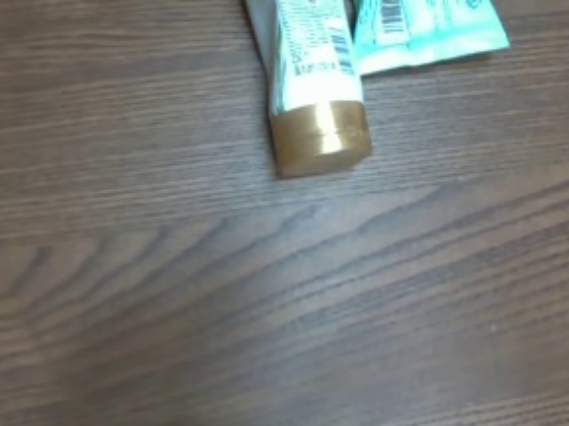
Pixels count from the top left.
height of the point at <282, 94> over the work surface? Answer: Measured up from the work surface, the point at <282, 94> is at 4.2 centimeters.
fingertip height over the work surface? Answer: To bring its tips level with the work surface, the hand must descend 24.7 centimeters.
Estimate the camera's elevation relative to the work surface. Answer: The camera is 34.5 centimeters above the work surface.
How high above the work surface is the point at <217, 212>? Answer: The point at <217, 212> is 0.0 centimeters above the work surface.
